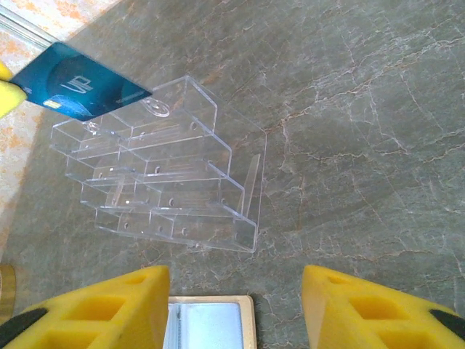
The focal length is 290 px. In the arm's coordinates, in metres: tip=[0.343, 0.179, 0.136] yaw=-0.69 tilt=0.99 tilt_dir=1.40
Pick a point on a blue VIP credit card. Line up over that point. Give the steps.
Blue VIP credit card: pixel (63, 81)
Where the gripper would land: (347, 279)
Offset right in the picture ≈ -0.097 m
Offset up in the picture ≈ 0.105 m
Picture right, in the arm's axes = (cos(yaw), sin(yaw)) = (cos(-0.69), sin(-0.69)) = (0.771, -0.637)
Picture up, in the arm's axes = (-sin(yaw), cos(yaw)) = (0.637, 0.771)
Move = offset right * picture right + offset up * picture up = -0.097 * (0.771, -0.637) + 0.105 * (0.637, 0.771) = (-0.008, 0.143) m
New position = tip + move = (0.343, 0.179) + (-0.008, 0.143) = (0.335, 0.322) m
Length of the move = sqrt((-0.008)^2 + 0.143^2) = 0.143 m
Lined up already (within 0.02 m)? 0.143 >= 0.02, so no
